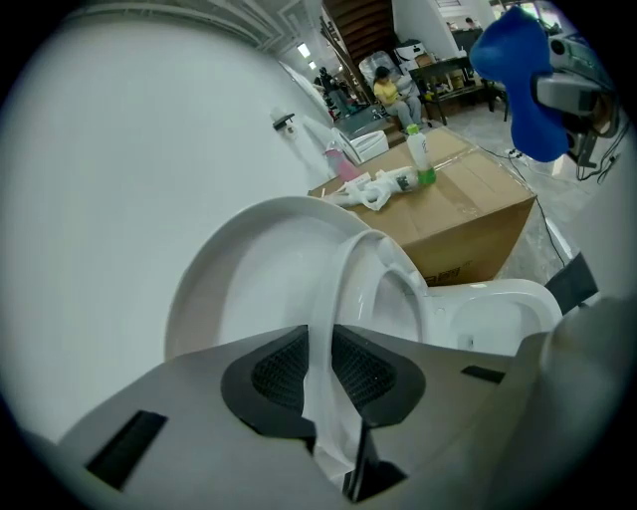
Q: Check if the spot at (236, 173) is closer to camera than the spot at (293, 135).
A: Yes
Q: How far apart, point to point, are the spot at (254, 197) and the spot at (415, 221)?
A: 60.0 cm
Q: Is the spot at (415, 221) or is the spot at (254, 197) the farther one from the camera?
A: The spot at (254, 197)
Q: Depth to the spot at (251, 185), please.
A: 58.7 cm
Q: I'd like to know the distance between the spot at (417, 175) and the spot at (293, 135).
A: 98.4 cm
